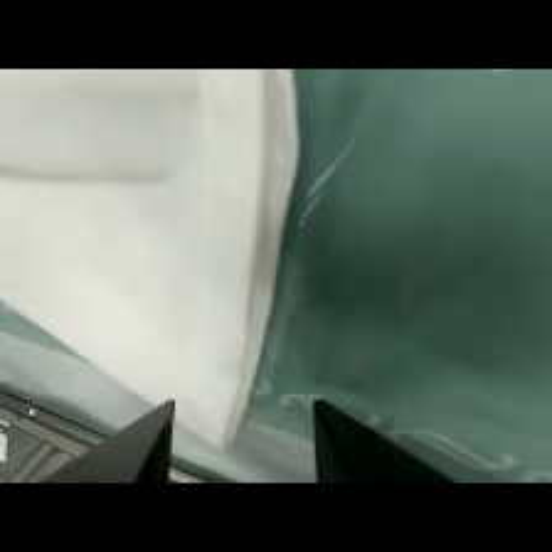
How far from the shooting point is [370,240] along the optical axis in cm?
13.4

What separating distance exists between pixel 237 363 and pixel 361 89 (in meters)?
0.11

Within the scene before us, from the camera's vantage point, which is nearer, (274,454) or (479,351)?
(479,351)

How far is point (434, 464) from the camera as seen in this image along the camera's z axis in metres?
0.18

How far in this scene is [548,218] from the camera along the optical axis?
10.9 centimetres

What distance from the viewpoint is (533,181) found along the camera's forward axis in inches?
4.15

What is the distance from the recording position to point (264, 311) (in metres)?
0.17

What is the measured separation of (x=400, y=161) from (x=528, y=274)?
0.118ft

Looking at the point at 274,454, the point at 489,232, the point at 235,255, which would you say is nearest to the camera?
the point at 489,232

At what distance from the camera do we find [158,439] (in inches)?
6.52

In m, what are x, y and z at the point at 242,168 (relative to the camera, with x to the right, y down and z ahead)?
(0.001, -0.034, 0.138)

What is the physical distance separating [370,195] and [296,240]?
0.086 ft

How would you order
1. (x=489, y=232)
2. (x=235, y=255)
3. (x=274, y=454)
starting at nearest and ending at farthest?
1. (x=489, y=232)
2. (x=235, y=255)
3. (x=274, y=454)

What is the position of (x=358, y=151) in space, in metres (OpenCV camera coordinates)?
(0.025, -0.033, 0.120)

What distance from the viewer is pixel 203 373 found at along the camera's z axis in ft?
0.71

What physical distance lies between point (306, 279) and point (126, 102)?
0.215 feet

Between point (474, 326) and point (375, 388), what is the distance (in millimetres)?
43

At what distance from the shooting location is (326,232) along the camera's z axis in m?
0.14

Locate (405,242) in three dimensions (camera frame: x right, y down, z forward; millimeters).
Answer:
(38, -15, 129)

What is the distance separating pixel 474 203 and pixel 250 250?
6.1 cm

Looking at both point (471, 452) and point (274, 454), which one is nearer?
point (471, 452)

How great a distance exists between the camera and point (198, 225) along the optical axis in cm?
16.1

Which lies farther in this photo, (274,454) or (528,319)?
(274,454)
